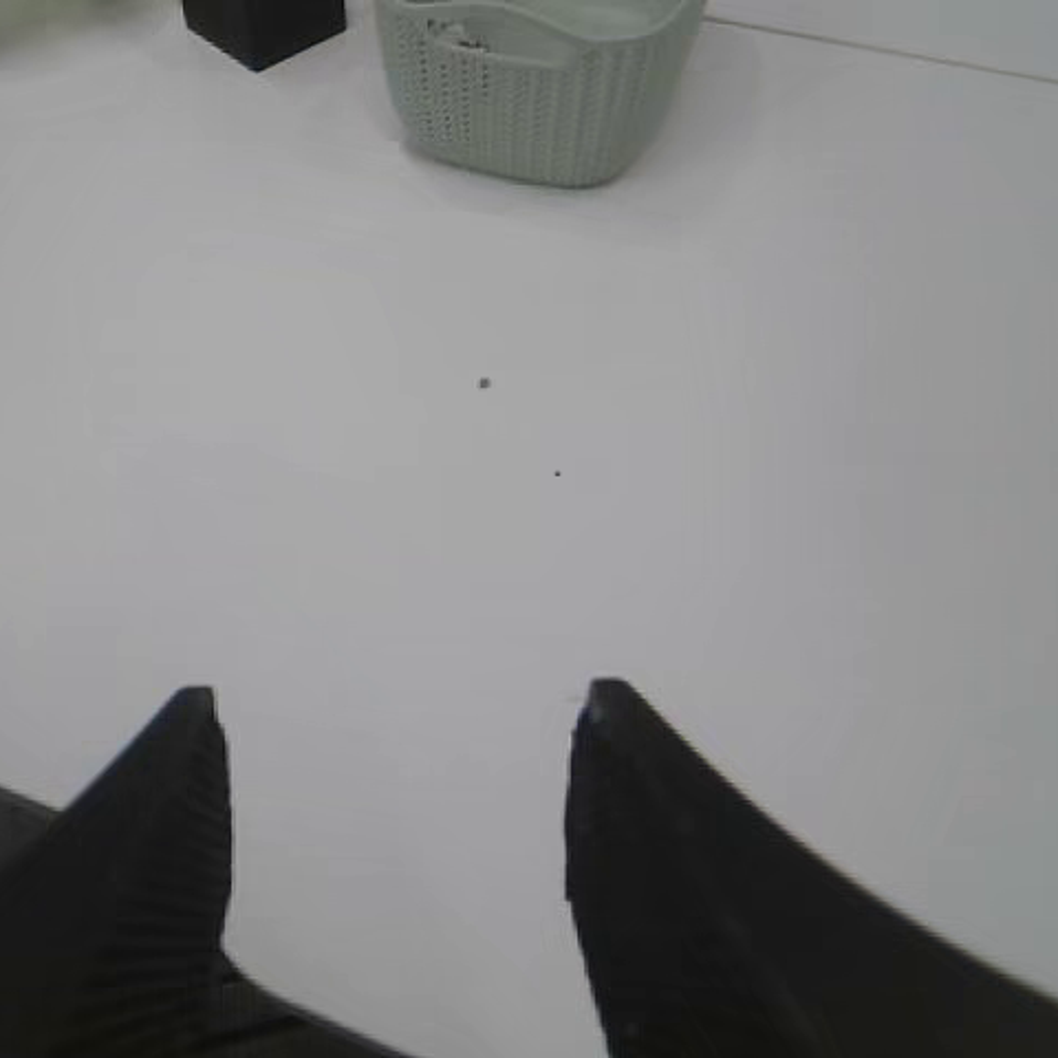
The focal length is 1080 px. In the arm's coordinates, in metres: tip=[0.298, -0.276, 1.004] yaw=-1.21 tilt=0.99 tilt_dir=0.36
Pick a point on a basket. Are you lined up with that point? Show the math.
Basket: at (523, 89)
Where the gripper would land if lowered vertically: (386, 997)
Error right in the image: about 0.068 m
Error up in the image: about 0.382 m
Image right, in the arm's axes = (cos(yaw), sin(yaw)) = (cos(-1.21), sin(-1.21)) = (0.353, -0.936)
Image up, in the arm's axes = (-sin(yaw), cos(yaw)) = (0.936, 0.353)
Move = error right * image right + error up * image up = 0.068 * (0.353, -0.936) + 0.382 * (0.936, 0.353) = (0.382, 0.071) m
Goal = tip + move = (0.298, -0.276) + (0.382, 0.071) = (0.680, -0.205) m
Length of the move = sqrt(0.382^2 + 0.071^2) = 0.389 m
Lined up (within 0.02 m)? 0.389 >= 0.02, so no
